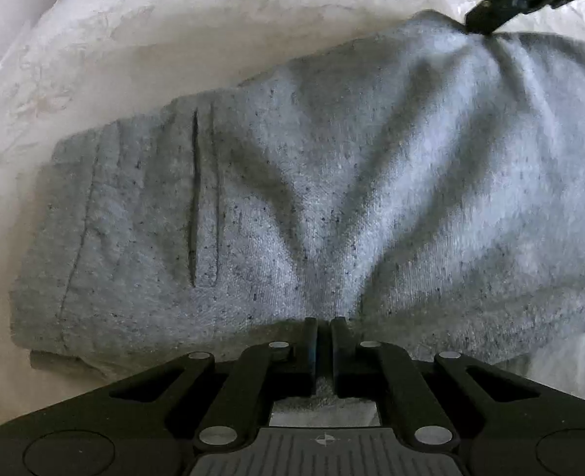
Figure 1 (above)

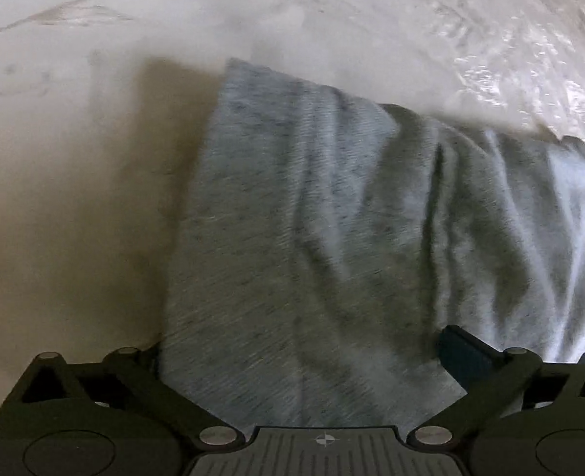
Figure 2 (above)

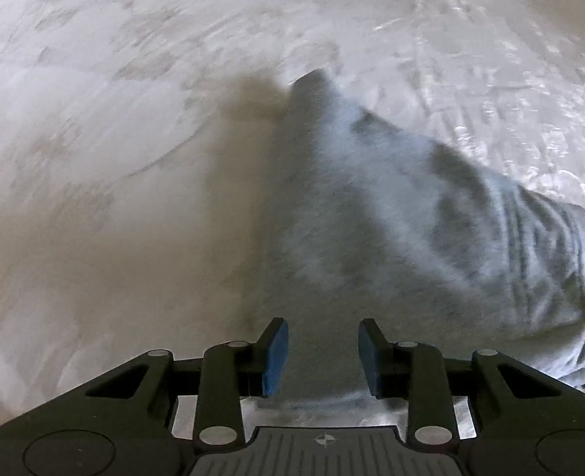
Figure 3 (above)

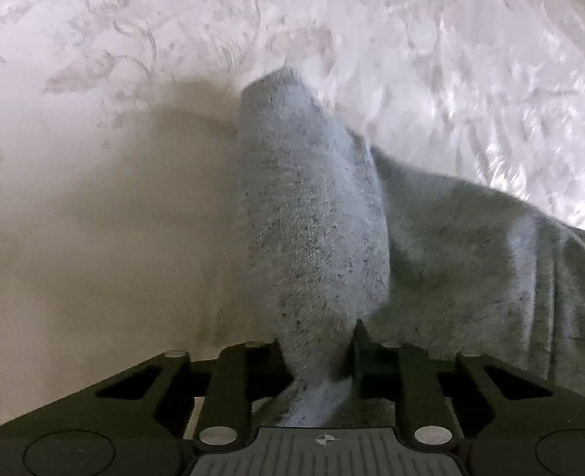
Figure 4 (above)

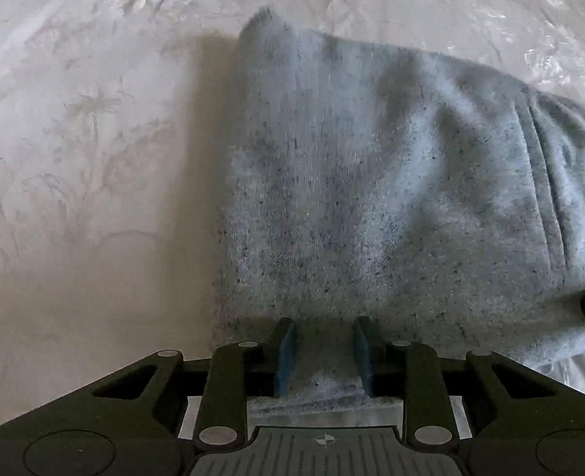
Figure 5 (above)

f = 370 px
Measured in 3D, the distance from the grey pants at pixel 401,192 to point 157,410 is 0.143 meters.
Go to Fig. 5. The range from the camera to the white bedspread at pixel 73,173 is 0.208 meters.
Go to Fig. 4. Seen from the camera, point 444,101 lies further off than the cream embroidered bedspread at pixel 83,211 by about 0.072 meters.
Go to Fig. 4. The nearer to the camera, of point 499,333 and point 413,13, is point 499,333.
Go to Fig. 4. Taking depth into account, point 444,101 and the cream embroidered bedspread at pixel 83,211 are 0.254 meters apart.
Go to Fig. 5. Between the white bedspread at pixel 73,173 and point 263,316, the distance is 0.163 meters.
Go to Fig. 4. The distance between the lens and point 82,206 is 0.177 meters.
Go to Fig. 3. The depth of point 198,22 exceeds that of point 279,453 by 0.285 meters.
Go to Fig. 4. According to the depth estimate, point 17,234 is 0.164 meters from the camera.
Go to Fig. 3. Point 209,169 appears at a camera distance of 0.255 meters.
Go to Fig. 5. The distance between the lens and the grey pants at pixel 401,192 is 0.171 meters.
